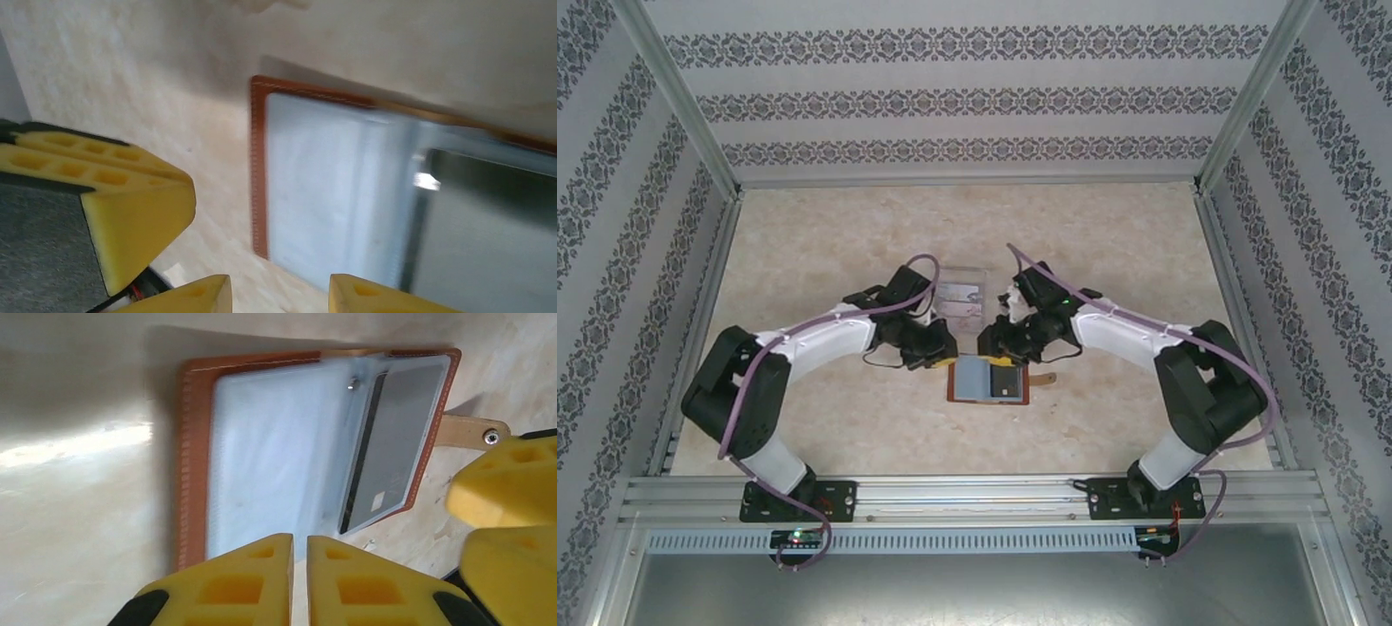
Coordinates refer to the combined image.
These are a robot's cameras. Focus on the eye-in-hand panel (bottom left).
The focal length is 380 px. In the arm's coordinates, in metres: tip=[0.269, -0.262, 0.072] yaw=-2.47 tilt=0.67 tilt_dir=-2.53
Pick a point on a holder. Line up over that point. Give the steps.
Holder: at (193, 471)
Spot straight below the gripper: (220, 471)
Offset right in the picture ~ -0.009 m
Offset up in the picture ~ 0.005 m
Picture right, in the arm's axes = (cos(yaw), sin(yaw)) = (cos(-2.47), sin(-2.47)) = (-0.783, -0.622)
Picture up, in the arm's axes = (-sin(yaw), cos(yaw)) = (0.622, -0.783)
Move = offset right * picture right + offset up * picture up = -0.009 * (-0.783, -0.622) + 0.005 * (0.622, -0.783) = (0.010, 0.002) m
New position = tip + move = (0.269, -0.262) + (0.010, 0.002) = (0.279, -0.260) m
Length of the move = sqrt(0.010**2 + 0.002**2) = 0.010 m
Lined up already (within 0.02 m)? 0.010 < 0.02, so yes
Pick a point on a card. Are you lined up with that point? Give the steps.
Card: at (395, 437)
Spot straight below the gripper: (220, 471)
Offset right in the picture ~ 0.093 m
Offset up in the picture ~ -0.021 m (measured parallel to the ground, though from here the point appears above the landing spot)
Picture right, in the arm's axes = (cos(yaw), sin(yaw)) = (cos(-2.47), sin(-2.47)) = (-0.783, -0.622)
Picture up, in the arm's axes = (-sin(yaw), cos(yaw)) = (0.622, -0.783)
Move = offset right * picture right + offset up * picture up = 0.093 * (-0.783, -0.622) + (-0.021) * (0.622, -0.783) = (-0.086, -0.041) m
New position = tip + move = (0.269, -0.262) + (-0.086, -0.041) = (0.183, -0.303) m
Length of the move = sqrt((-0.086)**2 + (-0.041)**2) = 0.095 m
Lined up (within 0.02 m)? 0.095 >= 0.02, so no
